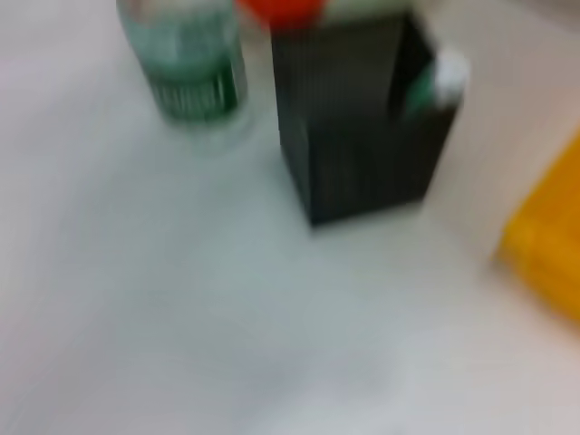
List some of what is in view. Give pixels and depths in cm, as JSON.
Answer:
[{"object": "pen holder", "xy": [359, 121], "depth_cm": 24.0}]

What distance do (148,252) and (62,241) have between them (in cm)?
5.3

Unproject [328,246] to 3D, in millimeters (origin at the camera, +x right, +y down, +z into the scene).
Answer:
(19, 16, 321)

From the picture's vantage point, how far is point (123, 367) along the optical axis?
29.2 centimetres

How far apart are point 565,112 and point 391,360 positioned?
0.203 metres

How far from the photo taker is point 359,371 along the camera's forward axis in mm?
285

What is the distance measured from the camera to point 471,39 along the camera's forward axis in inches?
15.59

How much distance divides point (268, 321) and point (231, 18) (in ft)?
0.533

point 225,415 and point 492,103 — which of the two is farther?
point 492,103

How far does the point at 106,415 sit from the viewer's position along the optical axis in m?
0.281

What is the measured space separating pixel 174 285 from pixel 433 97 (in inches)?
6.81

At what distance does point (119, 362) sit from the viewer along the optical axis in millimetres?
293

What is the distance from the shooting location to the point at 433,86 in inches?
9.79

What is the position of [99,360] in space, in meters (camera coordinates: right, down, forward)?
(-0.105, 0.075, 0.294)

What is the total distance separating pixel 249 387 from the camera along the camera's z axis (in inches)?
11.17

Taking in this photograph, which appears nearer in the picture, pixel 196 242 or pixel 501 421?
pixel 501 421

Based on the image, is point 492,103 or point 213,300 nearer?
point 213,300

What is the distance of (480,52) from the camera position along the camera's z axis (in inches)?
15.34
